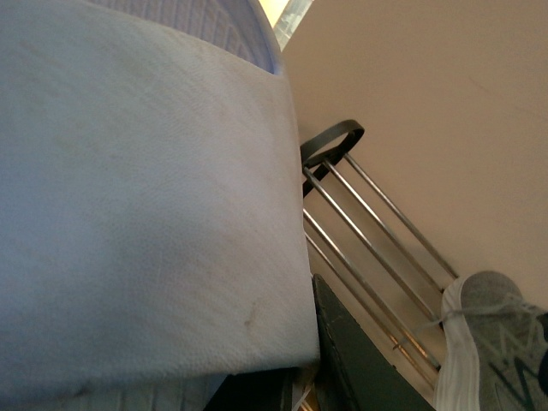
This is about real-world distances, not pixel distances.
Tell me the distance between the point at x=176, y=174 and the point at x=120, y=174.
0.010 metres.
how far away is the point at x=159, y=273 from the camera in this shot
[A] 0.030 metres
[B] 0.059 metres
[B]
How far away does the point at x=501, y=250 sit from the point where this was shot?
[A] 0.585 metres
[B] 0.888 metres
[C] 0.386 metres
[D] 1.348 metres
[C]
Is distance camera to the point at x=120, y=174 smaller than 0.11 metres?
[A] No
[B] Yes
[B]
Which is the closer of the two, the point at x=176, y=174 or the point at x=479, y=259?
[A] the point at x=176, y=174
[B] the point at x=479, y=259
[A]
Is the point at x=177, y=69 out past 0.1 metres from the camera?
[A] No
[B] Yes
[A]
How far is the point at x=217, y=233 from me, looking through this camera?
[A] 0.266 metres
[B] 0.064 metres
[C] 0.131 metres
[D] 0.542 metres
[B]
